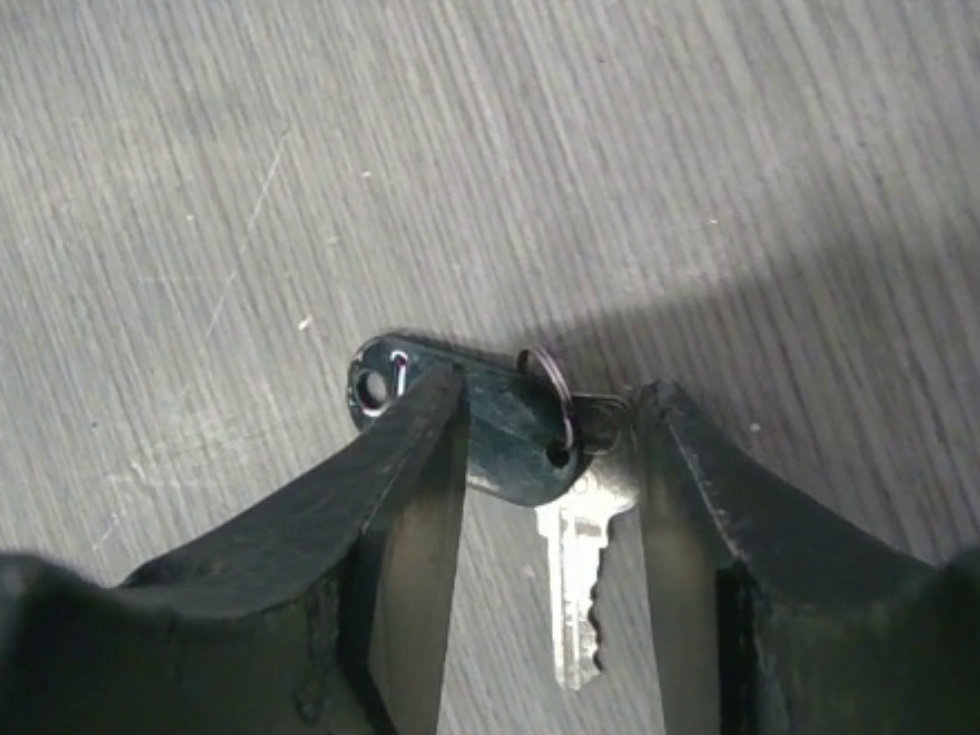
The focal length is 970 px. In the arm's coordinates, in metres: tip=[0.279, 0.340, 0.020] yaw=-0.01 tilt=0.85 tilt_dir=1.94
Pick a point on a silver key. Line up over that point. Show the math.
Silver key: pixel (575, 520)
Spot straight below the gripper: (560, 392)
Gap right in the image ≈ 0.001 m
Gap up in the image ≈ -0.022 m
Image right, in the arm's axes = (cos(yaw), sin(yaw)) = (cos(-0.01), sin(-0.01)) = (1.000, -0.010)
Image up, in the arm's axes = (-sin(yaw), cos(yaw)) = (0.010, 1.000)
Move = gap right * image right + gap up * image up = 0.001 * (1.000, -0.010) + (-0.022) * (0.010, 1.000) = (0.001, -0.022) m
New position = tip + move = (0.279, 0.340) + (0.001, -0.022) = (0.280, 0.318) m
Distance to move = sqrt(0.001^2 + (-0.022)^2) = 0.022 m
Lined up before moving (within 0.02 m)? 0.022 >= 0.02, so no
